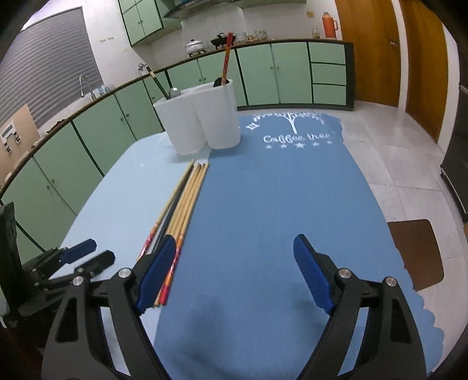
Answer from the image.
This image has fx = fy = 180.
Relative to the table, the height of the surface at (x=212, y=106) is 3.4 inches.
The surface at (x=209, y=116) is 2.8 inches above the table.
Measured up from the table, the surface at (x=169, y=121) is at 3.1 inches.
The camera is 6.6 inches above the table.
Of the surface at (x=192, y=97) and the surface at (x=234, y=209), the surface at (x=234, y=209) is lower.
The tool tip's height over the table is 2.2 inches.
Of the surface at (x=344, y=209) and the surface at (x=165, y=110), the surface at (x=344, y=209) is lower.
